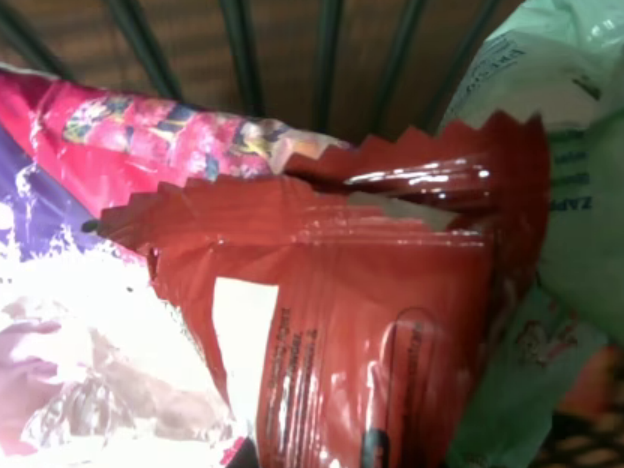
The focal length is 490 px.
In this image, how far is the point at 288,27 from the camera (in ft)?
0.622

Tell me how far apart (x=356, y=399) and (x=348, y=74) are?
196 mm

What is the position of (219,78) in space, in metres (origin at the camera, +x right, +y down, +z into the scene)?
(-0.041, -0.069, 0.218)

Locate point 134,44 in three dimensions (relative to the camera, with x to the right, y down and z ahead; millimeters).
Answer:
(-66, -70, 182)

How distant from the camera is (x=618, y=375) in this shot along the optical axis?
0.327 m

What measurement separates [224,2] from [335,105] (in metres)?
0.102

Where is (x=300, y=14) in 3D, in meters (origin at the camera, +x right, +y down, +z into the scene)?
(-0.004, -0.083, 0.182)

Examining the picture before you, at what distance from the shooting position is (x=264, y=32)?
0.190m

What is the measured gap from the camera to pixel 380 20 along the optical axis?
0.642 ft

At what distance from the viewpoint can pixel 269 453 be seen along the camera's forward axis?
0.065 meters

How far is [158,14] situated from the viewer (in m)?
0.169

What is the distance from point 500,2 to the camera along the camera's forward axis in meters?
0.197

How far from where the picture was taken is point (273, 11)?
0.586 feet

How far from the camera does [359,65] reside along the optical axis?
22.6cm

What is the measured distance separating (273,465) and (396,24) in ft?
0.604
